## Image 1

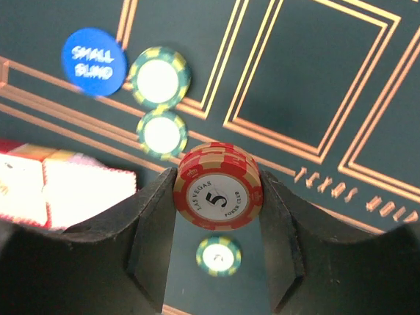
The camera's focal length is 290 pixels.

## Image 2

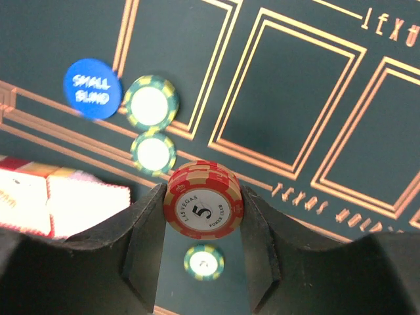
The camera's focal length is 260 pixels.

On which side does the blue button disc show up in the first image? left
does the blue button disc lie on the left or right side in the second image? left
